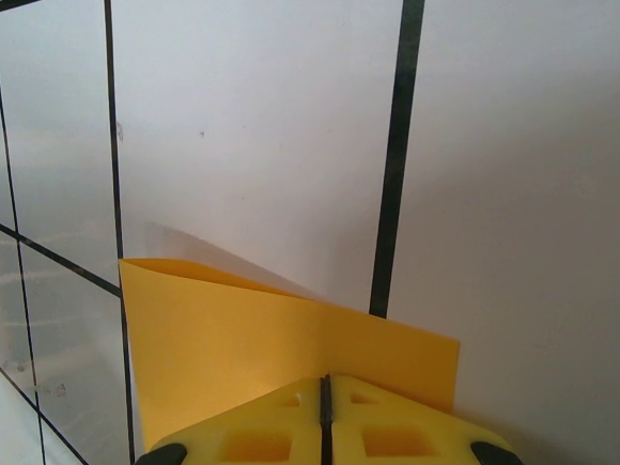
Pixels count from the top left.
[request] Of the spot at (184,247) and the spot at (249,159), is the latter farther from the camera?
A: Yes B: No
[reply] B: No
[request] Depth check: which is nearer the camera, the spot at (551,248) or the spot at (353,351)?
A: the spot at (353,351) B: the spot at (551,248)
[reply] B: the spot at (551,248)
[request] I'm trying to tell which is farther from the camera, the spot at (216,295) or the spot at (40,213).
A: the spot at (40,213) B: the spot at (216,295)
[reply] A: the spot at (40,213)
